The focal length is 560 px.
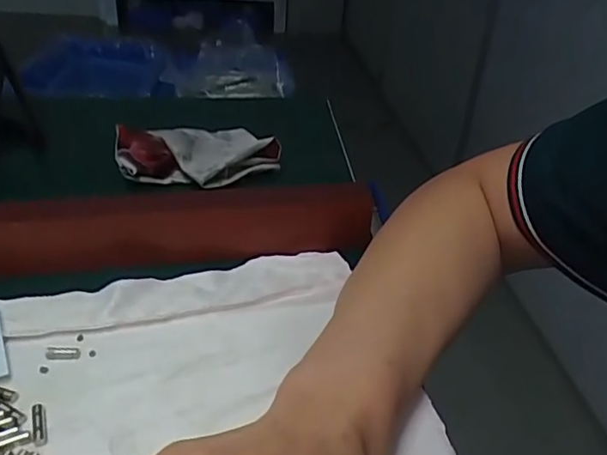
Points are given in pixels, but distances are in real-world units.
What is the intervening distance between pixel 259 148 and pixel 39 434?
10.34 inches

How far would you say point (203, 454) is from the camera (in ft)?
0.582

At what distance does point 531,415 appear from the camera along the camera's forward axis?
0.610m

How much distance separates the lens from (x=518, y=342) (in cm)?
59.9

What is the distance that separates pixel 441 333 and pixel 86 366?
0.579ft

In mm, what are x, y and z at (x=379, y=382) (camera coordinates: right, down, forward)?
(32, 65, 233)

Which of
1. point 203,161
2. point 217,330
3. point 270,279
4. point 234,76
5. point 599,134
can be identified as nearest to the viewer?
point 599,134

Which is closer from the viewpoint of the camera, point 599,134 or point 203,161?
point 599,134

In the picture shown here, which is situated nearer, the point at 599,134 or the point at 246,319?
the point at 599,134

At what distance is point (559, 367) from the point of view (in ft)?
1.979

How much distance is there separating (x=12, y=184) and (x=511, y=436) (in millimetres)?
569

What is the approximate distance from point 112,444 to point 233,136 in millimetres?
313

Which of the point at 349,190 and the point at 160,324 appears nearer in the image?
the point at 160,324

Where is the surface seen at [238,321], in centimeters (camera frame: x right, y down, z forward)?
(-3.6, 5.2, 30.7)

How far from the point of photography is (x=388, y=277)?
0.940ft

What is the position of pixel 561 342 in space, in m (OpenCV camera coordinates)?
(0.279, 0.125, 0.599)

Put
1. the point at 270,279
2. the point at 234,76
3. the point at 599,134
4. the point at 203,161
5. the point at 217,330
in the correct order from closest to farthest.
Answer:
the point at 599,134 < the point at 217,330 < the point at 270,279 < the point at 203,161 < the point at 234,76

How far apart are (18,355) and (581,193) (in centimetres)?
28.5

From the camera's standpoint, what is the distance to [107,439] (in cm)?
24.6

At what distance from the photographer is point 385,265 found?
0.294 m

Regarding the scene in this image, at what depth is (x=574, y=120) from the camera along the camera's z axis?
0.290 m

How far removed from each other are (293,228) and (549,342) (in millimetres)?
386

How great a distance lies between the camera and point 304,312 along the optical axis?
31.6 cm
